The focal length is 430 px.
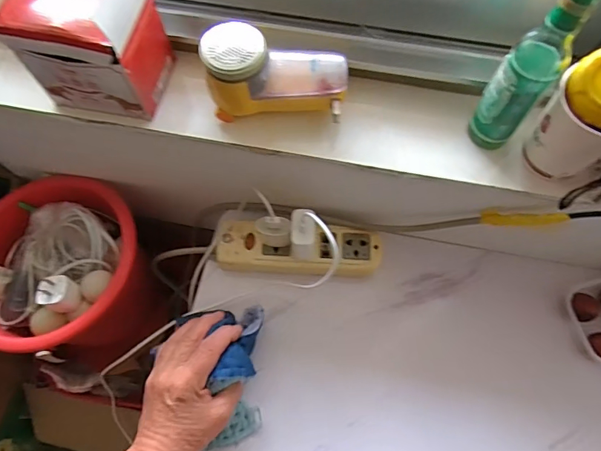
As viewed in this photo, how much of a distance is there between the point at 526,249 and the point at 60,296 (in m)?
0.732

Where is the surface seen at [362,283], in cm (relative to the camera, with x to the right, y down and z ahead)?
(7.5, 7.0, 52.0)

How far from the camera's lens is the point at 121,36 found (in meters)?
0.345

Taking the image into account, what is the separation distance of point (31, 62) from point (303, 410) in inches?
16.49

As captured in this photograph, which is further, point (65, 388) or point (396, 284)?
point (65, 388)

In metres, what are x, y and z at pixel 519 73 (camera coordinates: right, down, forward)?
(0.167, -0.116, 0.327)

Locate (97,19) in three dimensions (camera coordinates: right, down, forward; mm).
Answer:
(-155, -157, 326)

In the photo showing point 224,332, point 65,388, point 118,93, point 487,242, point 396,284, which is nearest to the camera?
point 118,93

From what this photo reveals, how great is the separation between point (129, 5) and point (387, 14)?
25.0 centimetres

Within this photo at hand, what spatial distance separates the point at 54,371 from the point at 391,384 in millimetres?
470

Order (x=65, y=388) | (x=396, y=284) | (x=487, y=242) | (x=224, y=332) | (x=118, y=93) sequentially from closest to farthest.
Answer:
(x=118, y=93) < (x=224, y=332) < (x=396, y=284) < (x=65, y=388) < (x=487, y=242)

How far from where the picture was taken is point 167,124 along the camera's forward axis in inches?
16.56

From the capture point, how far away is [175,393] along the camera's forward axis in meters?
0.386

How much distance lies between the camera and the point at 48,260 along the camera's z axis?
532 millimetres

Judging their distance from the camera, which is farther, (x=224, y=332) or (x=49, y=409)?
(x=49, y=409)

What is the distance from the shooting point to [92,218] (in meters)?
0.520

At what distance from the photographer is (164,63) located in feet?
1.381

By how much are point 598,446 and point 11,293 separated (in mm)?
678

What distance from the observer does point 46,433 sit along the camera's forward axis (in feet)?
2.199

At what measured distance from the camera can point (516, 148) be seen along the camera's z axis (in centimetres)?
40.7

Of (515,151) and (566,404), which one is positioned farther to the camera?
(566,404)

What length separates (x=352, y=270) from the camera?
49.1 centimetres

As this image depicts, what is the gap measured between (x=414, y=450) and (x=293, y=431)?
0.124 meters
